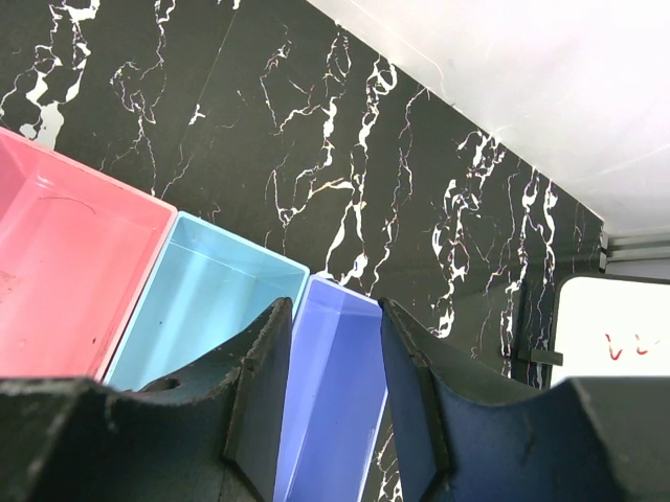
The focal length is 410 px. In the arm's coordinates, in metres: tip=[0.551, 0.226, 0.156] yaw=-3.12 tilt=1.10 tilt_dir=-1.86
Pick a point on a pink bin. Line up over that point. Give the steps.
Pink bin: pixel (82, 235)
Spot straight below the gripper: (227, 312)
Offset right in the image ~ -0.084 m
Offset up in the image ~ 0.043 m
Image right, in the arm's axes = (cos(yaw), sin(yaw)) = (cos(-3.12), sin(-3.12)) = (-1.000, -0.022)
Image up, in the arm's axes = (-sin(yaw), cos(yaw)) = (0.022, -1.000)
Move = offset right * image right + offset up * image up = -0.084 * (-1.000, -0.022) + 0.043 * (0.022, -1.000) = (0.085, -0.041) m
Goal = tip + move = (0.551, 0.226) + (0.085, -0.041) = (0.636, 0.185) m
Length of the move = sqrt(0.085**2 + (-0.041)**2) = 0.094 m
Lined up to begin with (within 0.02 m)? 0.094 >= 0.02, so no
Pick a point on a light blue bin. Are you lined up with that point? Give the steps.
Light blue bin: pixel (213, 281)
Spot straight below the gripper: (227, 312)
Offset right in the image ~ -0.011 m
Offset up in the image ~ 0.019 m
Image right, in the arm's axes = (cos(yaw), sin(yaw)) = (cos(-3.12), sin(-3.12)) = (-1.000, -0.022)
Image up, in the arm's axes = (-sin(yaw), cos(yaw)) = (0.022, -1.000)
Move = offset right * image right + offset up * image up = -0.011 * (-1.000, -0.022) + 0.019 * (0.022, -1.000) = (0.011, -0.019) m
Goal = tip + move = (0.551, 0.226) + (0.011, -0.019) = (0.562, 0.207) m
Length of the move = sqrt(0.011**2 + (-0.019)**2) = 0.022 m
Lined up (within 0.02 m)? 0.022 >= 0.02, so no
